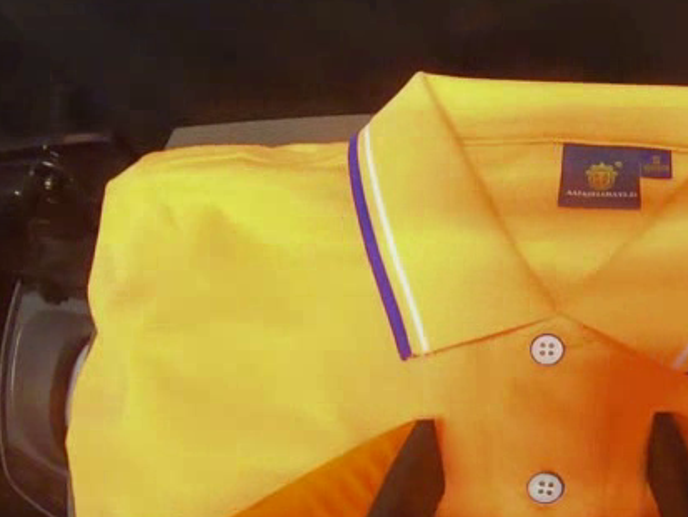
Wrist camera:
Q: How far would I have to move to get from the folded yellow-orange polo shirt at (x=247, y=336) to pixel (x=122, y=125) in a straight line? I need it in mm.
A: Looks like 821 mm.
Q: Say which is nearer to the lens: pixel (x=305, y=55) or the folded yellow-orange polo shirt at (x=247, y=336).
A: The folded yellow-orange polo shirt at (x=247, y=336) is in front.
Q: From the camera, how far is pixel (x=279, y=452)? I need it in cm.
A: That's 16.7 cm.
